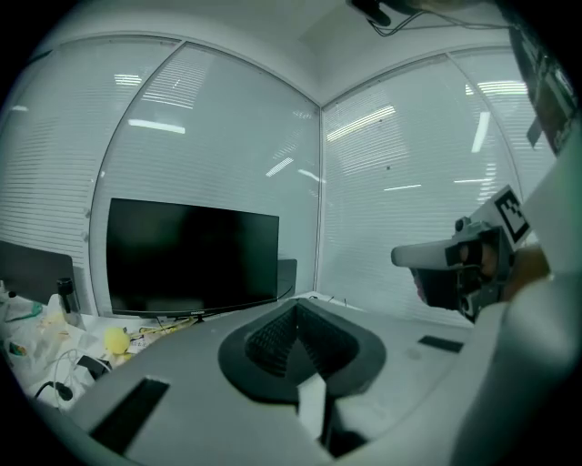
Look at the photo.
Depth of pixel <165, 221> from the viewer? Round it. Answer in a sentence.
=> From where the picture was taken, pixel <165, 221> is about 33 centimetres away.
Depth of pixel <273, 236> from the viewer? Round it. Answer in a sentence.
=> From where the picture was taken, pixel <273, 236> is about 56 centimetres away.
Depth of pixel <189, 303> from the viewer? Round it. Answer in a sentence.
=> From where the picture was taken, pixel <189, 303> is about 36 centimetres away.
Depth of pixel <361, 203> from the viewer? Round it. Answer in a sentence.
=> From where the picture was taken, pixel <361, 203> is about 77 centimetres away.
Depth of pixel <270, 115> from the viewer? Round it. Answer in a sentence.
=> From where the picture was taken, pixel <270, 115> is about 73 centimetres away.
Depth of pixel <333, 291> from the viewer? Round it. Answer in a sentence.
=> From where the picture was taken, pixel <333, 291> is about 87 centimetres away.
